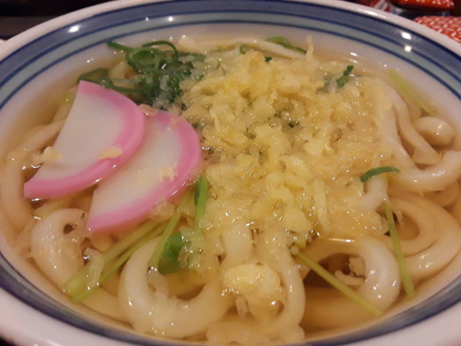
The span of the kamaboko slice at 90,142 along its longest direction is 5 cm.
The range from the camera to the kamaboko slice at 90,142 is 25 cm.
